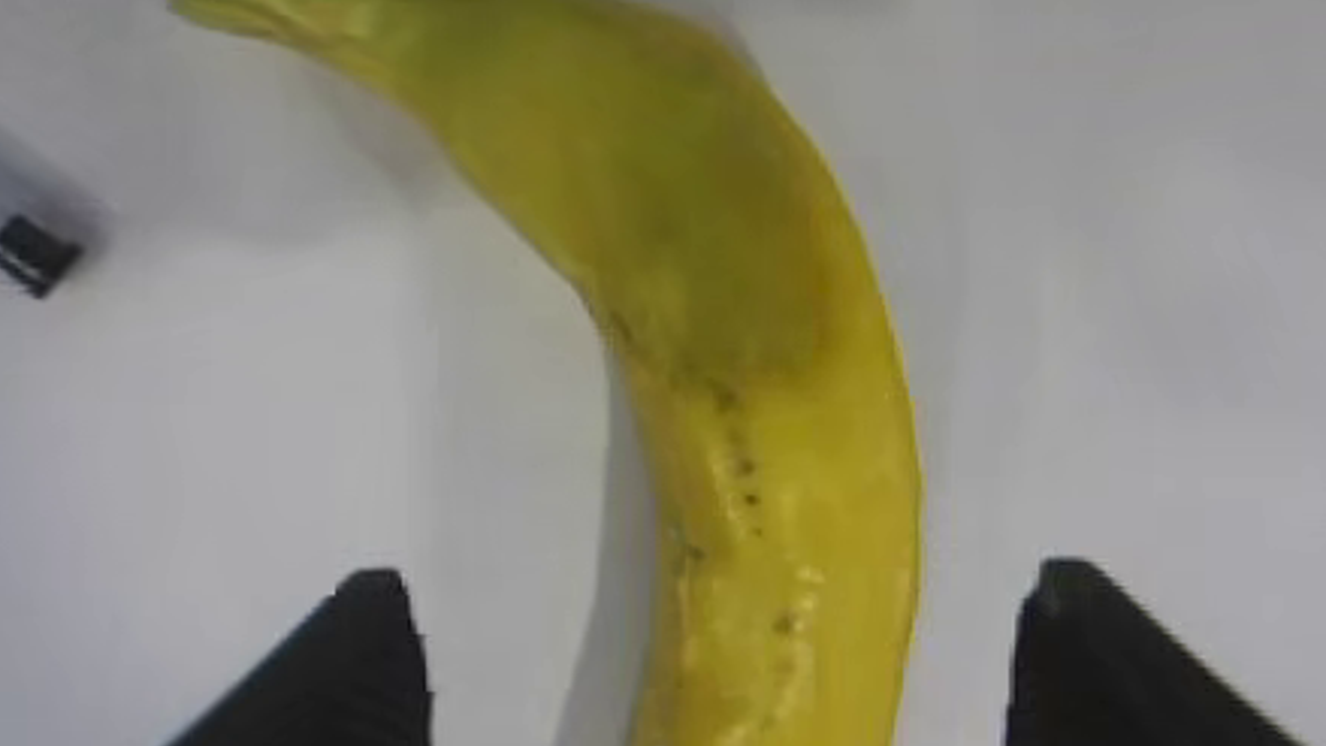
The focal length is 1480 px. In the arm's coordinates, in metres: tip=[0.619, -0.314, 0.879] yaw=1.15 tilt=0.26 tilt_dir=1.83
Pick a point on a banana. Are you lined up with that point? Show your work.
Banana: at (753, 448)
Spot straight below the gripper: (606, 383)
Gap right in the picture ~ 0.014 m
Gap up in the picture ~ -0.005 m
Picture right, in the arm's axes = (cos(yaw), sin(yaw)) = (cos(1.15), sin(1.15)) = (0.408, 0.913)
Picture up, in the arm's axes = (-sin(yaw), cos(yaw)) = (-0.913, 0.408)
Move = gap right * picture right + gap up * picture up = 0.014 * (0.408, 0.913) + (-0.005) * (-0.913, 0.408) = (0.010, 0.011) m
New position = tip + move = (0.619, -0.314) + (0.010, 0.011) = (0.629, -0.303) m
Distance to move = sqrt(0.010**2 + 0.011**2) = 0.015 m
Lined up (within 0.02 m)? 0.015 < 0.02, so yes
